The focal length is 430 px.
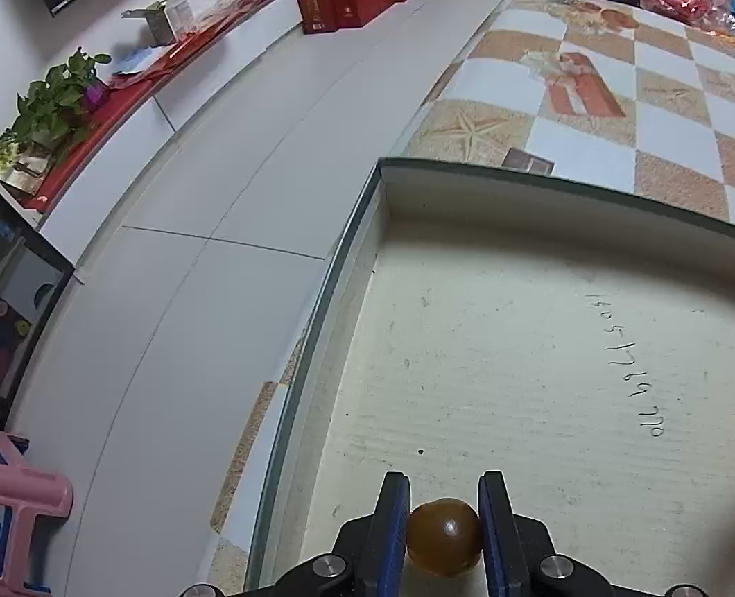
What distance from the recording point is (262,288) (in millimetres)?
946

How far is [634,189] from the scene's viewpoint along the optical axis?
195 millimetres

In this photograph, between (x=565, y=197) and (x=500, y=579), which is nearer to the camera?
(x=500, y=579)

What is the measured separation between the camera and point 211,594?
64mm

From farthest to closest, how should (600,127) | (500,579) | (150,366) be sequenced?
1. (150,366)
2. (600,127)
3. (500,579)

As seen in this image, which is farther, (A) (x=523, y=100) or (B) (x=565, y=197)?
(A) (x=523, y=100)

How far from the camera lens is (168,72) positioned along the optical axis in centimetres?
113.9

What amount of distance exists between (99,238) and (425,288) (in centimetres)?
135.6

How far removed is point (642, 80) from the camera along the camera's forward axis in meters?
0.254

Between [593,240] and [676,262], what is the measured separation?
0.140ft

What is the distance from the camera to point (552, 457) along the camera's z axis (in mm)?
129

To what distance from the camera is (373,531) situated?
0.086 m

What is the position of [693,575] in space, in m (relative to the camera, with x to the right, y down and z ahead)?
(0.112, 0.095, 0.093)

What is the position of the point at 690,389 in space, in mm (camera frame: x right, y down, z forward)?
(125, 31, 130)

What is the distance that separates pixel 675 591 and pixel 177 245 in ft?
3.995

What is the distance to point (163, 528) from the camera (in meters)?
0.707

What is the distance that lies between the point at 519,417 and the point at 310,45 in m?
1.912
